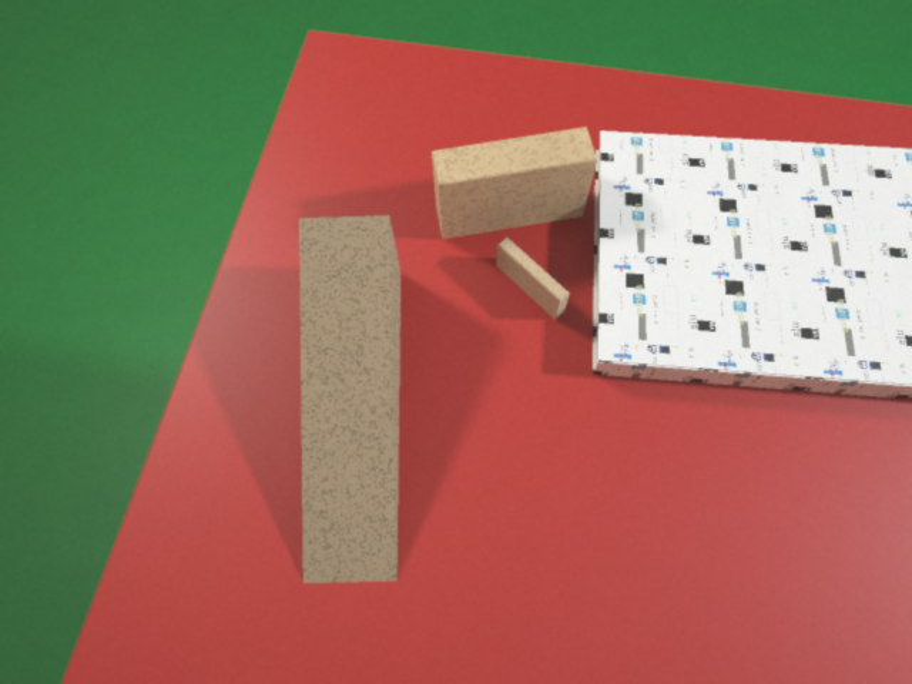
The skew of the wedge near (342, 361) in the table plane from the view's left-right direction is 89°.
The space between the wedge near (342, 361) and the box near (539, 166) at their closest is 3.6 cm.
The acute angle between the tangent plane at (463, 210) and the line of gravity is 0°.
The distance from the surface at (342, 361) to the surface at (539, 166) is 15.9 cm.
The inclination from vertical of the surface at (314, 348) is 71°.
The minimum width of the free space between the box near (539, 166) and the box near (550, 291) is 2.1 cm.
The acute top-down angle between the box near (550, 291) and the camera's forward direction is 39°.
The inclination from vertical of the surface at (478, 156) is 90°.
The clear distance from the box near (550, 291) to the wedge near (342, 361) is 6.1 cm.
